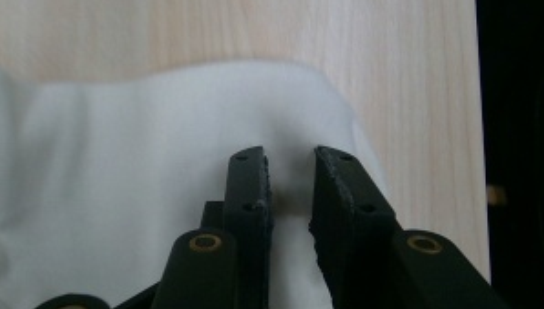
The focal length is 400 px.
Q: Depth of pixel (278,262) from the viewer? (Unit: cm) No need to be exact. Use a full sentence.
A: Seen from the camera, pixel (278,262) lies at a depth of 12cm.
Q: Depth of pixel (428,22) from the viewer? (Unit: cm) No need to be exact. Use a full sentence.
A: Seen from the camera, pixel (428,22) lies at a depth of 13cm.
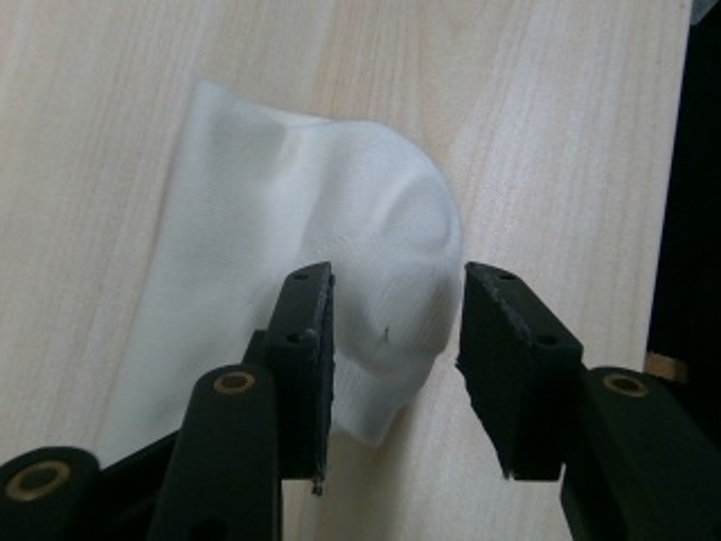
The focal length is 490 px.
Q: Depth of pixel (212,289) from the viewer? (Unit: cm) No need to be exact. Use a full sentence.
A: Seen from the camera, pixel (212,289) lies at a depth of 13cm.
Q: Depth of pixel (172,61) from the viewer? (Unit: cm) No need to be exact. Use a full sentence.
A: Seen from the camera, pixel (172,61) lies at a depth of 13cm.
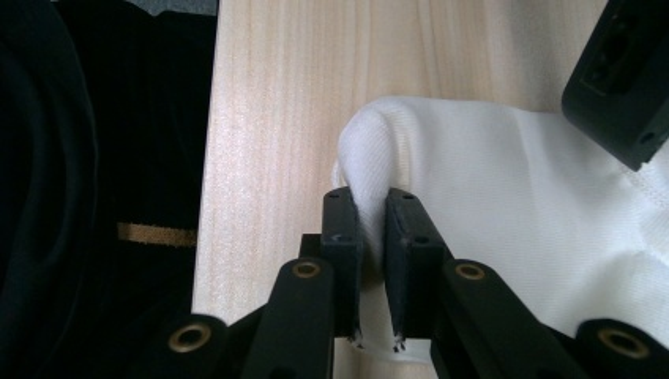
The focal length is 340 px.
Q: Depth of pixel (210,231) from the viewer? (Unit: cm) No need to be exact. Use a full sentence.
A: Seen from the camera, pixel (210,231) lies at a depth of 12cm.
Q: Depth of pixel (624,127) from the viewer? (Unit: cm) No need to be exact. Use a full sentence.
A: Seen from the camera, pixel (624,127) lies at a depth of 8cm.
